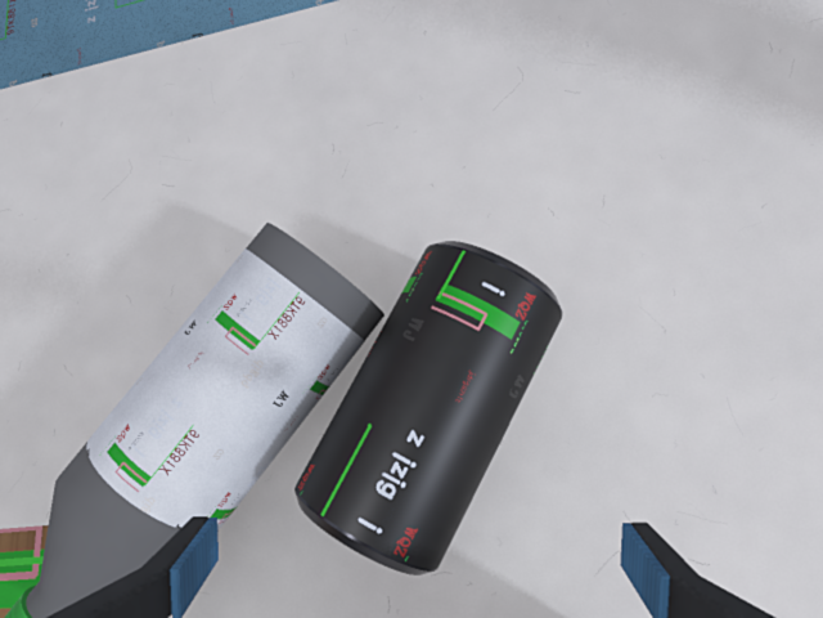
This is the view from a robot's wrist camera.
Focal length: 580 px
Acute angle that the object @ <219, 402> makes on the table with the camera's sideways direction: 52°
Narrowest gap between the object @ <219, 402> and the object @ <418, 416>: 0.5 cm
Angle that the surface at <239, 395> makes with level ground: 33°
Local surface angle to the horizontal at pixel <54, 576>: 28°
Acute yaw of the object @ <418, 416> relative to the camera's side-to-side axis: 61°
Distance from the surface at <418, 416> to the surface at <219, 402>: 7.9 cm
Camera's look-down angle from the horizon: 72°
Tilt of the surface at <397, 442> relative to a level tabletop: 4°
